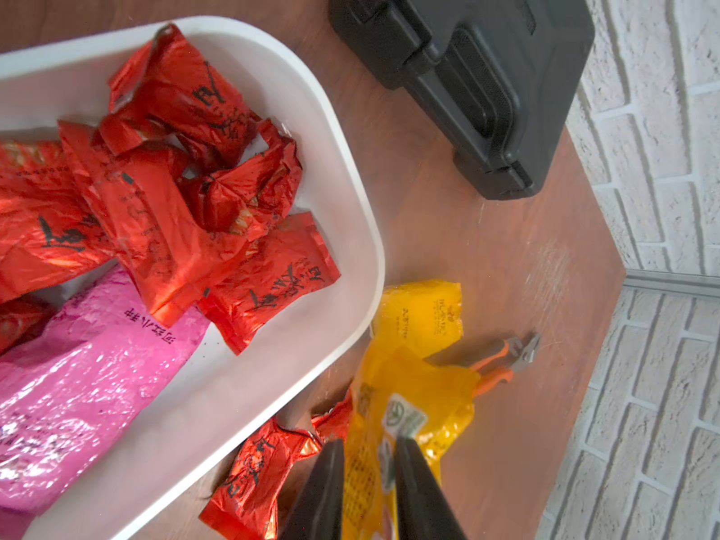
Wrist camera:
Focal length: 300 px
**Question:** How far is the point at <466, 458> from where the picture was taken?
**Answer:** 38.4 cm.

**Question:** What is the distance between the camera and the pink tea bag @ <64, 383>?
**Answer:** 14.2 cm.

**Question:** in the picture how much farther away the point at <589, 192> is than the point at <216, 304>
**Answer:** 32.3 cm.

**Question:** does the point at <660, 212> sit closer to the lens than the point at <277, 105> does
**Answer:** No.

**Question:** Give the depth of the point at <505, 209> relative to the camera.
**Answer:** 37.2 cm.

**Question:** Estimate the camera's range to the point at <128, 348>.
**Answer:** 15.5 cm.

